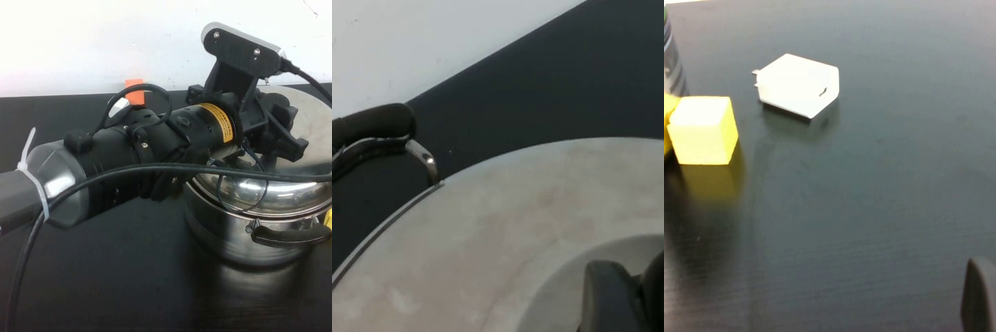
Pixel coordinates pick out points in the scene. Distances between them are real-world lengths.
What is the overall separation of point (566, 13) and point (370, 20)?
0.701 ft

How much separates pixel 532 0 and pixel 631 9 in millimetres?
110

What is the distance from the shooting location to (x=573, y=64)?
48.3 centimetres

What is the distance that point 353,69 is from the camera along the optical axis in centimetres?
40.2

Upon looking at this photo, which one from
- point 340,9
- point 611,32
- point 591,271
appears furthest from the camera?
point 611,32

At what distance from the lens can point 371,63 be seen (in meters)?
0.41

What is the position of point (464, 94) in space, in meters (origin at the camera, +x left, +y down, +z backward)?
(0.026, -0.056, -0.458)

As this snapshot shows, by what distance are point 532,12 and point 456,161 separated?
164mm

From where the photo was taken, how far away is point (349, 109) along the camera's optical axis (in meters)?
0.42

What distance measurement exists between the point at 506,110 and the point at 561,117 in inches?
1.66

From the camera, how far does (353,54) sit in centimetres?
39.5

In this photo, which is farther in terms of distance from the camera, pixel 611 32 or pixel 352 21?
pixel 611 32

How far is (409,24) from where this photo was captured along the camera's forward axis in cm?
41.3

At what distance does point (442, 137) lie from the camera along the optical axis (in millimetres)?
424

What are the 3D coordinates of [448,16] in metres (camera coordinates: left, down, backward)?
(0.036, -0.110, -0.433)

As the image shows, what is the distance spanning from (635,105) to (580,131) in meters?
0.05

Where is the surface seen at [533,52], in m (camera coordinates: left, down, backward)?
(-0.030, -0.095, -0.496)

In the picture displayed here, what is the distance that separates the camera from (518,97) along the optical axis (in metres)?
0.46

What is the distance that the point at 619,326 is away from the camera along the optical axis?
0.285ft

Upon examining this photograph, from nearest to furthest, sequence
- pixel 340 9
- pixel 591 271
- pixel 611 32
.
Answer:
pixel 591 271
pixel 340 9
pixel 611 32

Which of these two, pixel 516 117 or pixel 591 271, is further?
pixel 516 117

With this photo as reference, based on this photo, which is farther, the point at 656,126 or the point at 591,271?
the point at 656,126

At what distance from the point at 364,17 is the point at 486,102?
4.46 inches
